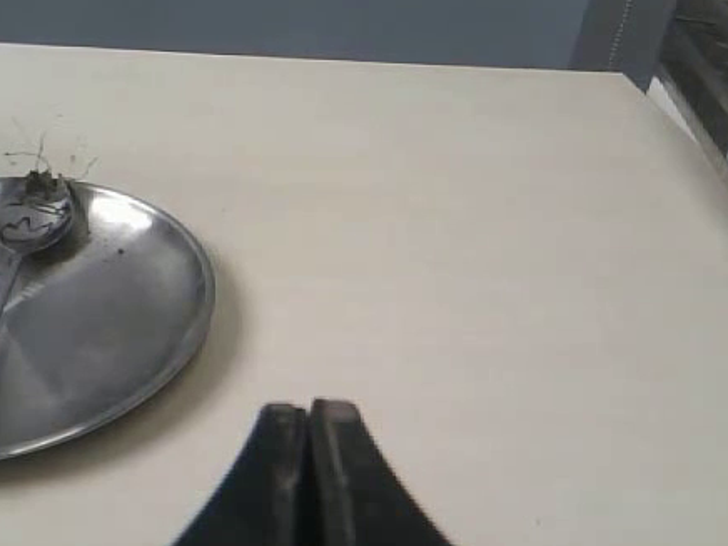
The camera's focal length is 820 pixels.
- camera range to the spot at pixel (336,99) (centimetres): 62.2
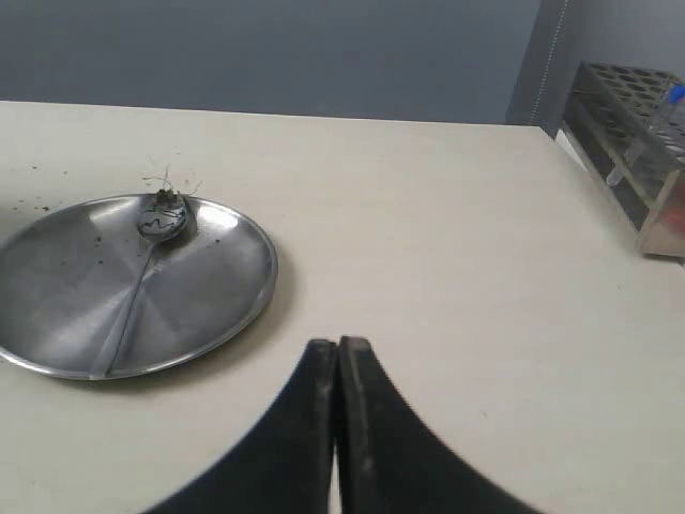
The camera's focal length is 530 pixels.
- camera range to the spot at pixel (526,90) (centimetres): 111.2
